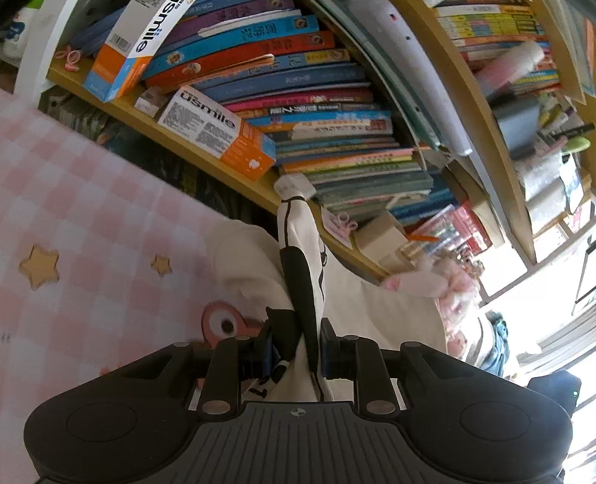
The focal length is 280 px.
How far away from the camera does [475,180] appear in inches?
18.73

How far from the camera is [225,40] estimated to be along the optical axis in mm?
254

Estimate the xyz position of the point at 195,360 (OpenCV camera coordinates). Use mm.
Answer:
(-34, 38, 82)

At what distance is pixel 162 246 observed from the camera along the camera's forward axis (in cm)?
23.5

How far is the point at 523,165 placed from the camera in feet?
0.973

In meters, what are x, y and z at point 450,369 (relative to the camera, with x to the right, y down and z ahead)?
(0.045, 0.037, 0.068)

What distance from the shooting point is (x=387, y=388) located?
6.3 cm

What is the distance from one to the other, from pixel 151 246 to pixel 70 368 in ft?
0.426

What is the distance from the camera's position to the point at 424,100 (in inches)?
10.04

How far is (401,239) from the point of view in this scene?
440mm

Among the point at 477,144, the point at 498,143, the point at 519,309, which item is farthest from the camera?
the point at 519,309

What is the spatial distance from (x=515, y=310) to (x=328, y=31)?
2055 millimetres

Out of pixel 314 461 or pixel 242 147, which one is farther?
pixel 242 147

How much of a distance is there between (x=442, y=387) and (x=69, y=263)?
23.1cm

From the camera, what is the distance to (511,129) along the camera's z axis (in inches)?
10.50

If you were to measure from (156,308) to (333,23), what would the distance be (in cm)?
32.7

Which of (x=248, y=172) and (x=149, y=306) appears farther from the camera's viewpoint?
(x=248, y=172)

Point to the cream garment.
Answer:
(302, 269)
